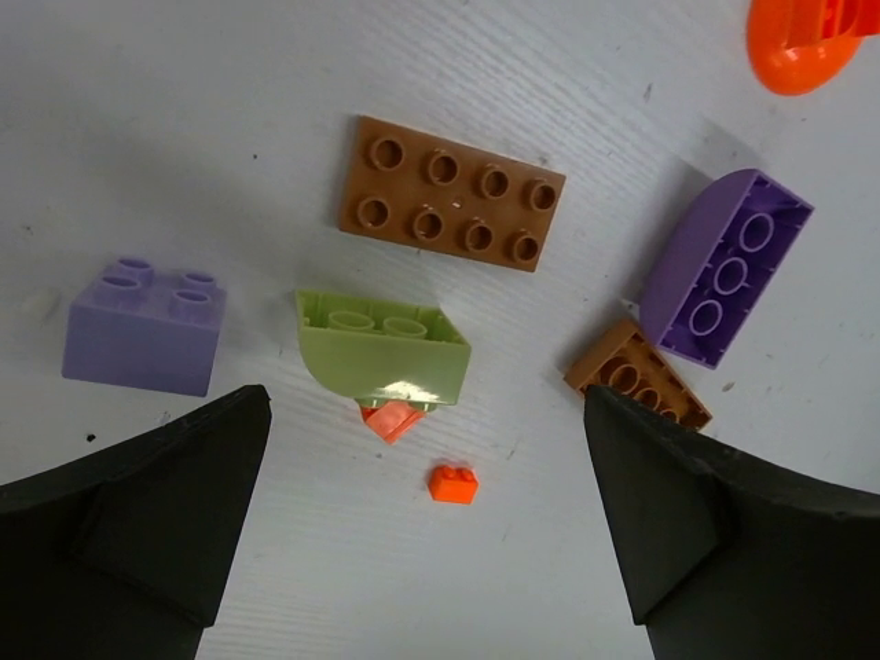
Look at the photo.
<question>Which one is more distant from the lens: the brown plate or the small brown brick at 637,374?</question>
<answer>The small brown brick is farther.</answer>
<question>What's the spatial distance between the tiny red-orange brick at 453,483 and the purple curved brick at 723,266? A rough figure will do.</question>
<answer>It comes to 5 inches.</answer>
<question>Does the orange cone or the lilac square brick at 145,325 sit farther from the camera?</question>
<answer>I'd go with the orange cone.</answer>
